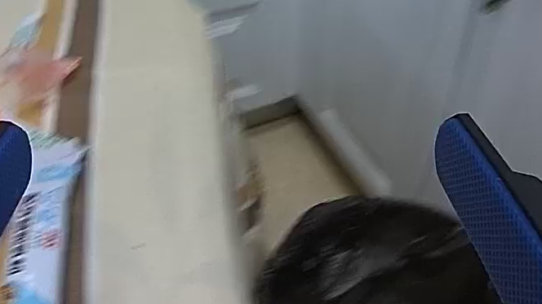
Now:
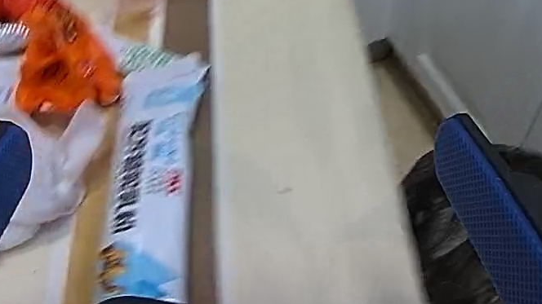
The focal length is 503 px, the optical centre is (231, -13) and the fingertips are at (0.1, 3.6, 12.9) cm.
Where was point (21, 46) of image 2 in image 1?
out of view
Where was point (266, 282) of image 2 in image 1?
out of view
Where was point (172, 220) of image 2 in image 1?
[51, 266]
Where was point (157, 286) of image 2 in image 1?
out of view
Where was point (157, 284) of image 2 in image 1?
out of view
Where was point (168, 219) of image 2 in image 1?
[48, 266]
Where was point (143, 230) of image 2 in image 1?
[30, 273]
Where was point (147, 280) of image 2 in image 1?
out of view
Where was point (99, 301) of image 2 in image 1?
out of view
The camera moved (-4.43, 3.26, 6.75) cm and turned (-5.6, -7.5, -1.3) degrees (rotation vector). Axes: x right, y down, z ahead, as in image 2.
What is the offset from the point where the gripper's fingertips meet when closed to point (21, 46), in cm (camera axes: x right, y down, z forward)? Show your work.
Match in image 1: out of view, so can't triangulate
Depth by eye ≈ 28.9 cm
Right of the camera ≈ -12.9 cm
Down from the camera ≈ 3.7 cm
From the fingertips = (right, down, depth) - fingertips = (-12.9, 3.7, 28.9) - (0.1, 3.6, 12.9) = (-13.0, 0.1, 16.0) cm
If I closed now, would that point be between the fingertips? no
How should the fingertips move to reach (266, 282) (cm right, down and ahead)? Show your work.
Match in image 1: out of view, so can't triangulate
Depth by eye ≈ 16.9 cm
Right of the camera ≈ 1.3 cm
Down from the camera ≈ 11.4 cm
From the fingertips = (right, down, depth) - fingertips = (1.3, 11.4, 16.9) - (0.1, 3.6, 12.9) = (1.2, 7.8, 4.0) cm
If I closed now, would that point be between the fingertips? no
